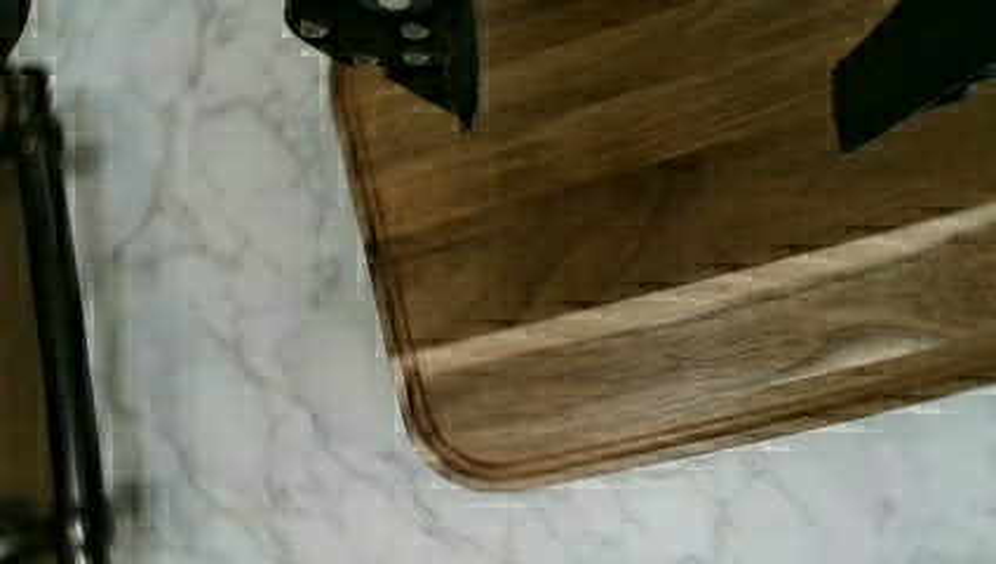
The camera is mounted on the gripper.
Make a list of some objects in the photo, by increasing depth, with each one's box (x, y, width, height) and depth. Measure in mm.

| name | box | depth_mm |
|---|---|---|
| black metal rack | [0, 68, 113, 496] | 351 |
| wooden cutting board | [331, 0, 665, 489] | 412 |

